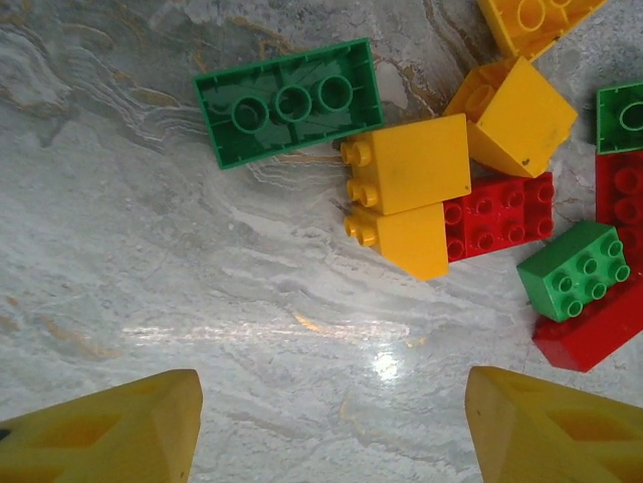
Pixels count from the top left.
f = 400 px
Operator: If the photo is cropped starting at the lower edge, would the green brick at <573, 272> be removed before the yellow brick at <409, 166>?
Robot: yes
Operator: To move the green brick at <573, 272> closer to the middle of the picture, which way would it have to go, right or left?
Robot: left
Operator: To start with the rightmost of the two items in the image, which should the arm pick up, the yellow brick at <409, 166> or the green brick at <573, 272>?
Robot: the green brick
